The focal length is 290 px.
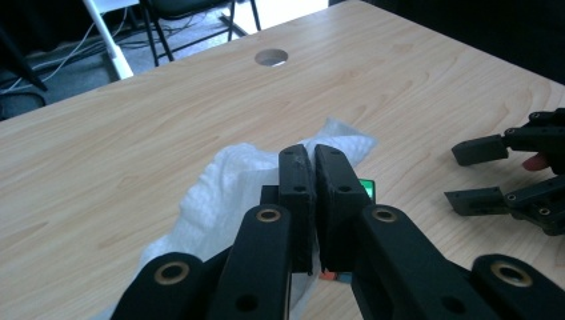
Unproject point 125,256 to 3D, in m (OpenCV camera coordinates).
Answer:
(-0.130, 0.080, 0.238)

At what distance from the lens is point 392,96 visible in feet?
1.18

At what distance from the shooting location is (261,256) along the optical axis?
2.30 inches

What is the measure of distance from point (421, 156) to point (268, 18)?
5.939 feet

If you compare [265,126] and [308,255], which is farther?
[265,126]

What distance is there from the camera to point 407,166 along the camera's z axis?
28.6 cm

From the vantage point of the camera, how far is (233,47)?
0.46 metres

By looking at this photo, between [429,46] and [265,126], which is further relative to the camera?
[429,46]

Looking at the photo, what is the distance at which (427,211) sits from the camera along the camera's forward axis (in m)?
0.25

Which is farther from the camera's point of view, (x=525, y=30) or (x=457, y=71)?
(x=525, y=30)

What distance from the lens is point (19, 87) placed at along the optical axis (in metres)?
1.48

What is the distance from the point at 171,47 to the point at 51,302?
68.60 inches

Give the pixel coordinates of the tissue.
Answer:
(228,180)

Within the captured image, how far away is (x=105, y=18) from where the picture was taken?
173.7 cm

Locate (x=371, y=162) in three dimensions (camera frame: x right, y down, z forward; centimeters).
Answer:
(8.9, 0.2, 29.2)

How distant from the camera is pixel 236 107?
1.174 feet

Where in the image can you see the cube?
(365, 184)

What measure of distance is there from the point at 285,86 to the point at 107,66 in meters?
1.62

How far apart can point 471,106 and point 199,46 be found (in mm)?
1616
